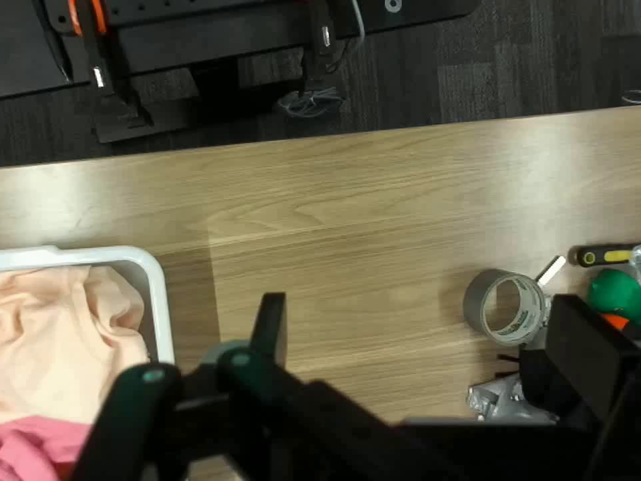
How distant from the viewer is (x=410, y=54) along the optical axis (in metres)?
1.368

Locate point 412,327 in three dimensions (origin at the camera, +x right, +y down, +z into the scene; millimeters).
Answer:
(118, 111, 624)

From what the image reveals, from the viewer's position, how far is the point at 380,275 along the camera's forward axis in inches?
24.13

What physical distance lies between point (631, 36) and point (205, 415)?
1763 mm

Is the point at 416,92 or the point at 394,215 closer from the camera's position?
the point at 394,215

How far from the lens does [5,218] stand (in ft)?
1.794

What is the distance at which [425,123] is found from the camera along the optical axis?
1.390 meters

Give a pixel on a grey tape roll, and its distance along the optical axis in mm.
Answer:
(506, 308), 637 mm

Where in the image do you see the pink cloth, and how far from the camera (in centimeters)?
(25, 443), 54.2 centimeters

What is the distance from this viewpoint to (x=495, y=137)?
0.616 m

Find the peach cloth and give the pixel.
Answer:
(42, 341)

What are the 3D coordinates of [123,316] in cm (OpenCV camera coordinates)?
(-20.3, 7.8, 50.8)

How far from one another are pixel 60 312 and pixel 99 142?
0.953 m

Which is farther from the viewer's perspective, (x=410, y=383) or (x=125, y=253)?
(x=410, y=383)

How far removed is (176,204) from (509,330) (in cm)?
44.1

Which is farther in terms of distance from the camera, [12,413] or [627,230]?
[627,230]

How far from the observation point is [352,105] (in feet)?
4.448

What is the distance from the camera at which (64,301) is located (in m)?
0.453

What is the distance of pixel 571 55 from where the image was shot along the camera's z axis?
1.429 m

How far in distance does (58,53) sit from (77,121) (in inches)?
34.52
